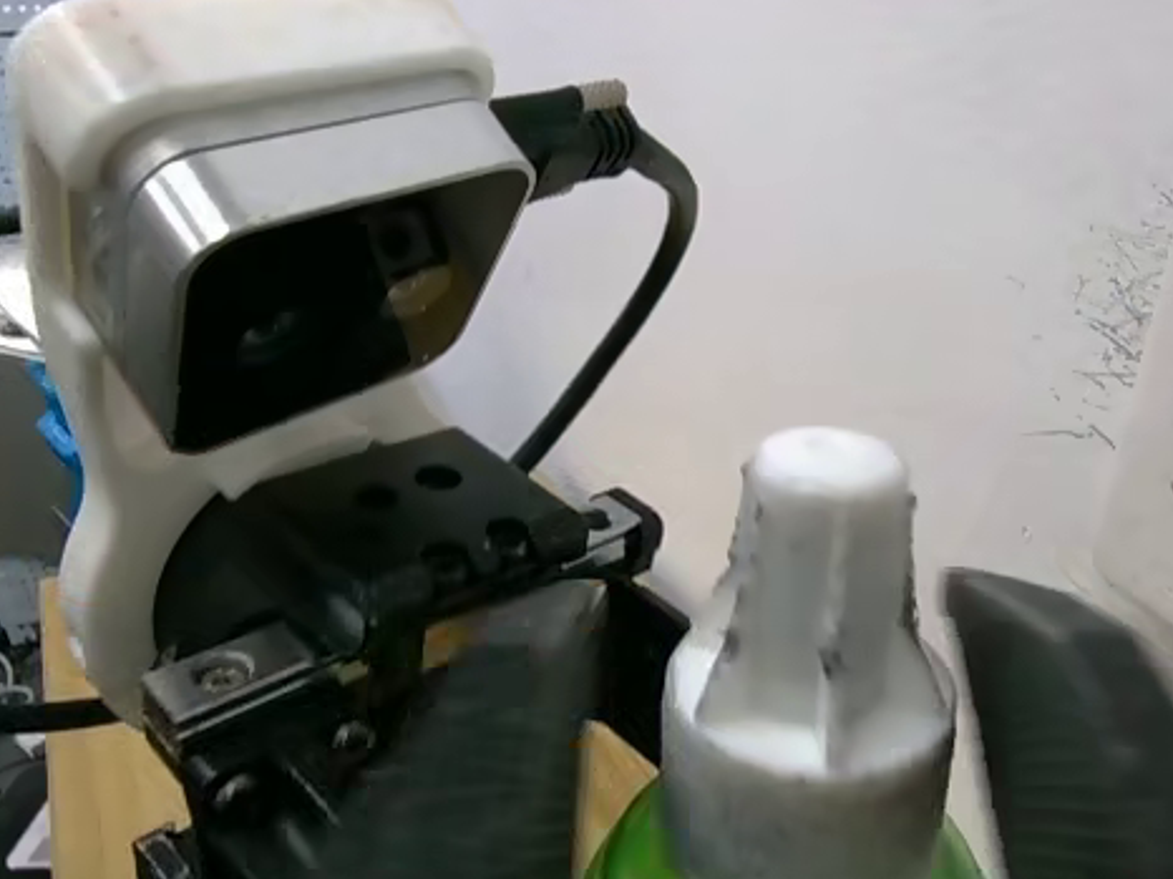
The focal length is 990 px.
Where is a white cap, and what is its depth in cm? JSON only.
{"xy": [804, 701], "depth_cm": 8.3}
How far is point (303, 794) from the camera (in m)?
0.114
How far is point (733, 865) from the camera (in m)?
0.085
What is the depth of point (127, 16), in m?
0.084
